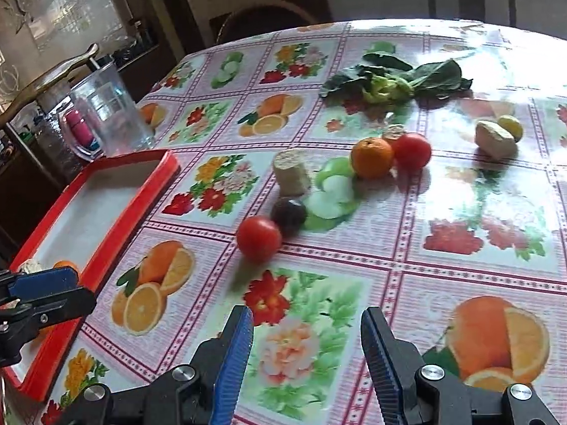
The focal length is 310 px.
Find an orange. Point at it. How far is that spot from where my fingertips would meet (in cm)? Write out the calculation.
Where the fingertips would meet: at (306, 319), depth ≈ 12.9 cm
Orange: at (370, 156), depth ≈ 23.3 cm
Ahead = object depth - fingertip depth = 23.3 - 12.9 = 10.4 cm
Right of the fingertips ≈ 5.1 cm
Down from the fingertips ≈ -9.7 cm
Distance = √(ahead² + right² + down²) = √(10.4² + 5.1² + (-9.7)²) = 15.1 cm
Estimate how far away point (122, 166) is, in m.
0.368
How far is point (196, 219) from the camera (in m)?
0.272
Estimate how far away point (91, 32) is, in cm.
107.8
